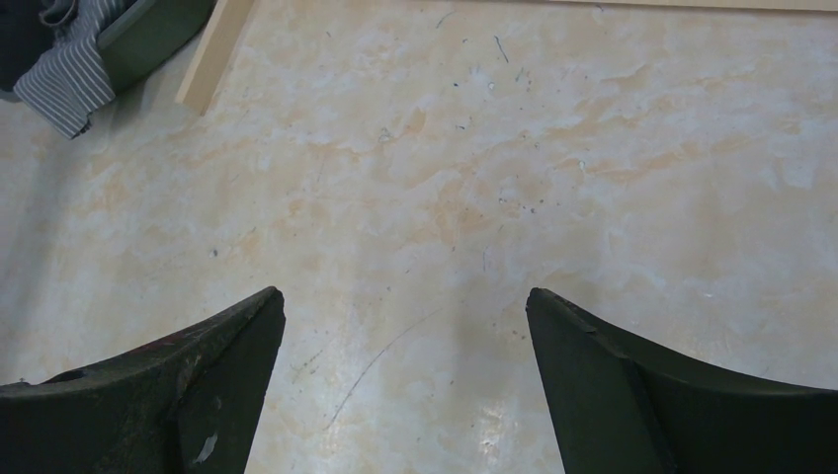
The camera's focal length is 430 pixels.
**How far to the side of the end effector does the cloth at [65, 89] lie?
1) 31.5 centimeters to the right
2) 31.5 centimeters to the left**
2

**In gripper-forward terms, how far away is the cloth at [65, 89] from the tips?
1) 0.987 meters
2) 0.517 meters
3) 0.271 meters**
3

